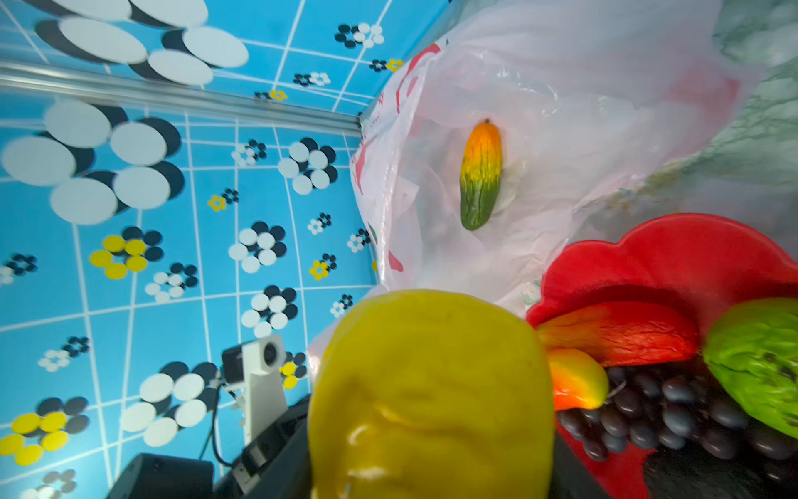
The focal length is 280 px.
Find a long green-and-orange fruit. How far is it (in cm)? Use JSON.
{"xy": [480, 170], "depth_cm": 33.7}
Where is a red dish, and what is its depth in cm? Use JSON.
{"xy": [694, 262], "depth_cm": 20.1}
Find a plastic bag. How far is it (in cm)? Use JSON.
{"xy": [608, 123], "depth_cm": 26.3}
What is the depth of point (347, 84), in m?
0.637
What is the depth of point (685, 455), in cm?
19.9
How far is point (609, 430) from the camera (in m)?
0.215
